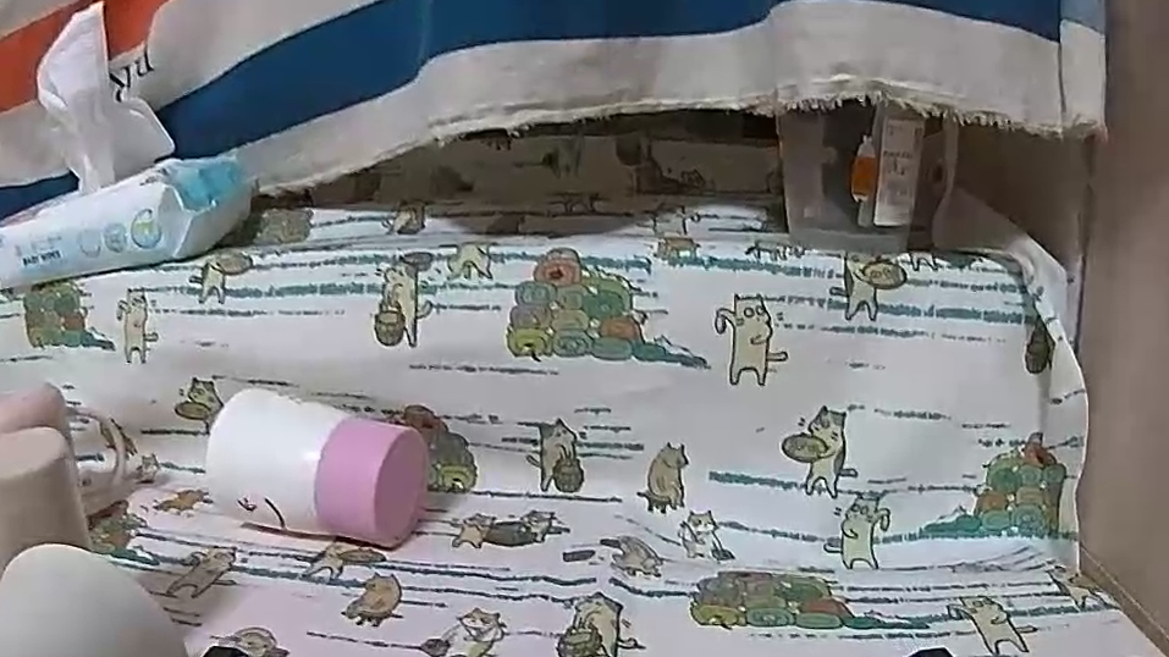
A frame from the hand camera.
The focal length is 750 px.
Locate a white-and-pink cup and estimate the distance from the camera (cm). Return JSON.
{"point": [319, 482], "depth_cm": 36.9}
cat-print cloth visible? Return JSON.
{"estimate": true}
